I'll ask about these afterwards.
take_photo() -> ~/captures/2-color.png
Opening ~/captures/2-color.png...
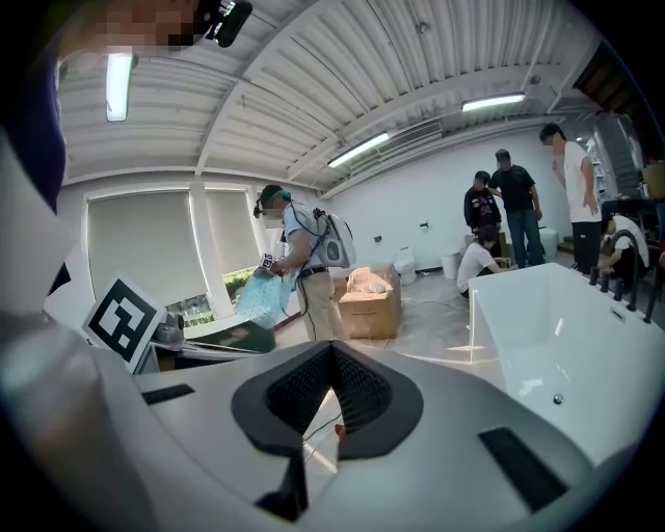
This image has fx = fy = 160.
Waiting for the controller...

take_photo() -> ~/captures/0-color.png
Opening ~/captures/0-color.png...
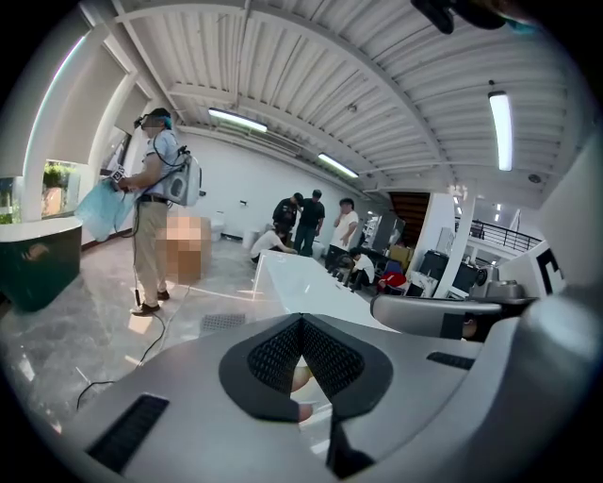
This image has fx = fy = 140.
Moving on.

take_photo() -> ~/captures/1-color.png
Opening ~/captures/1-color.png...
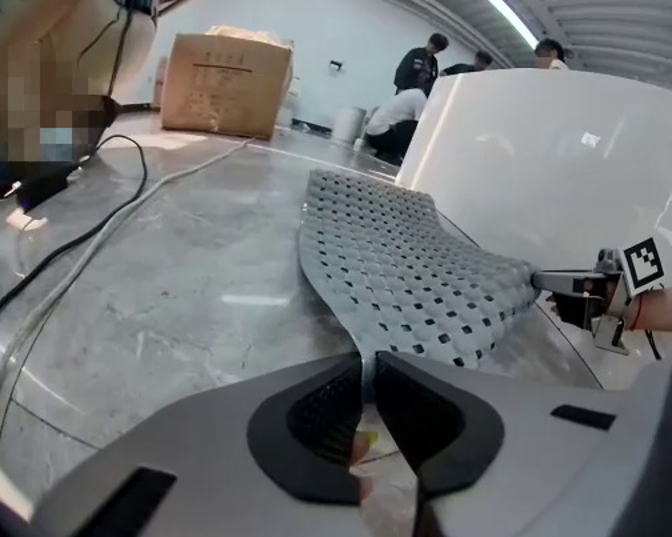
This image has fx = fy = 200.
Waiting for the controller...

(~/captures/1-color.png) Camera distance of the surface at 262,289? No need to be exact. 0.2 meters.
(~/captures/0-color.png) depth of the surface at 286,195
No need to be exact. 4.1 meters.
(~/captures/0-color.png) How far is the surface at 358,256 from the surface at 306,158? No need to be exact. 3.2 meters.
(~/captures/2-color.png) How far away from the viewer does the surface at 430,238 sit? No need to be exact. 3.1 meters.
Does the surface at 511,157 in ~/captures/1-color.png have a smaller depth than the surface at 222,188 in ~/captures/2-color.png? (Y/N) Y.
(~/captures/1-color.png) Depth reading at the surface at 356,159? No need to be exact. 1.2 meters.
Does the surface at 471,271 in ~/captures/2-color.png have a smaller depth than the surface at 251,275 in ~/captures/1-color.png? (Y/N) N.
